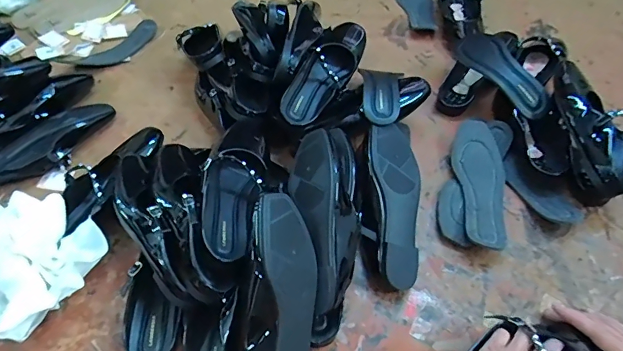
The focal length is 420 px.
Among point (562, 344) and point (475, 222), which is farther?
point (475, 222)

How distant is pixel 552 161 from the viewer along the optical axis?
68.5 cm

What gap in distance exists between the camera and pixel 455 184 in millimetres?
679

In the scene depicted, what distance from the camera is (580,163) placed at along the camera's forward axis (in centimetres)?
65.3

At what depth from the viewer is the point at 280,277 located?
18.49 inches

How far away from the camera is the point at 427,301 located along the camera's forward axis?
572 mm

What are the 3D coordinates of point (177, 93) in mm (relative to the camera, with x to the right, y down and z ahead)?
(-257, -156, 790)

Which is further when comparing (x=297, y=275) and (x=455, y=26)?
(x=455, y=26)

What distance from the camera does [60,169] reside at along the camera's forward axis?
67.5 centimetres

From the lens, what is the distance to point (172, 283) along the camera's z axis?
48.4 centimetres

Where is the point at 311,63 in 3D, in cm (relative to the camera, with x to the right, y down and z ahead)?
(-0.2, -18.2, 68.7)

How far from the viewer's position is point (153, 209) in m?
0.511

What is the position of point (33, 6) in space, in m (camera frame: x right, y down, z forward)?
(-0.623, -0.378, 0.913)

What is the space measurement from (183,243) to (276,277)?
4.71 inches

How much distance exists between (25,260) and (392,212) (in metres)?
0.479

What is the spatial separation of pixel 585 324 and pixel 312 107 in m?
0.463

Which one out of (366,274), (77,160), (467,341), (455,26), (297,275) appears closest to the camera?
(297,275)

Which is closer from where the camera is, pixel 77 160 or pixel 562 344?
pixel 562 344

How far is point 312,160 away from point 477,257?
276mm

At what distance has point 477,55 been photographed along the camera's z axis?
0.723 m

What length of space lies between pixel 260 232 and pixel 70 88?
50.0 centimetres

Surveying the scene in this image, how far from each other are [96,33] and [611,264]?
1.021 meters

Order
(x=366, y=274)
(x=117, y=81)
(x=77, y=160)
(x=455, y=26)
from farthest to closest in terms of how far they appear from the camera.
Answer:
(x=455, y=26)
(x=117, y=81)
(x=77, y=160)
(x=366, y=274)
